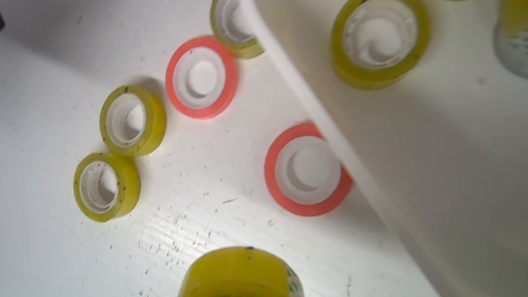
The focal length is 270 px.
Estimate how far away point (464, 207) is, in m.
0.149
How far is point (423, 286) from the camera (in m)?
0.158
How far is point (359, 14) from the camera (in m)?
0.150
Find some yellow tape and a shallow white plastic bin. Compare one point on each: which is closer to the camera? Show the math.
Yellow tape: pixel (102, 202), depth ≈ 21.1 cm
Shallow white plastic bin: pixel (478, 154), depth ≈ 14.7 cm
Depths: 14.7 < 21.1
Closer to the camera: shallow white plastic bin
